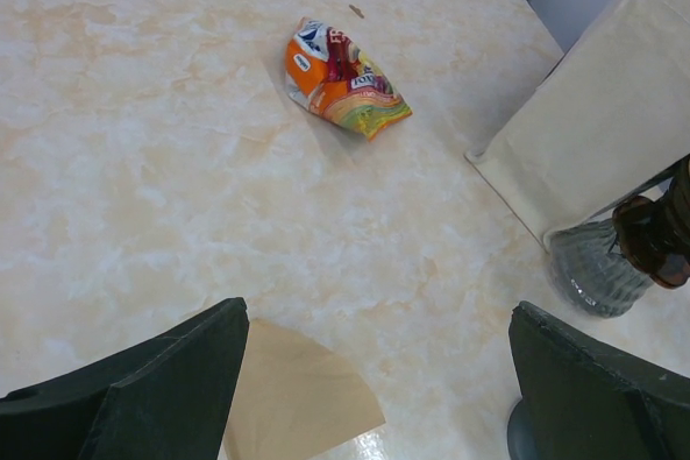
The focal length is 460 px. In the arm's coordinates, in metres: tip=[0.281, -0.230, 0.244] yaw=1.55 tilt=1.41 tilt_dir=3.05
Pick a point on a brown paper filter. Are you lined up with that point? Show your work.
Brown paper filter: at (303, 402)
Where the gripper would land if it went straight down: (269, 422)
Gap right in the image: about 0.023 m
Gap up in the image: about 0.015 m
Image right, in the arm's axes = (cos(yaw), sin(yaw)) = (cos(1.55), sin(1.55)) = (0.021, 1.000)
Image up, in the arm's axes = (-sin(yaw), cos(yaw)) = (-1.000, 0.021)
Move = gap right * image right + gap up * image up = 0.023 * (0.021, 1.000) + 0.015 * (-1.000, 0.021) = (-0.015, 0.023) m
New position = tip + move = (0.281, -0.230) + (-0.015, 0.023) = (0.266, -0.207) m
Length of the move = sqrt((-0.015)^2 + 0.023^2) = 0.027 m
Lined up (within 0.02 m)? 0.027 >= 0.02, so no
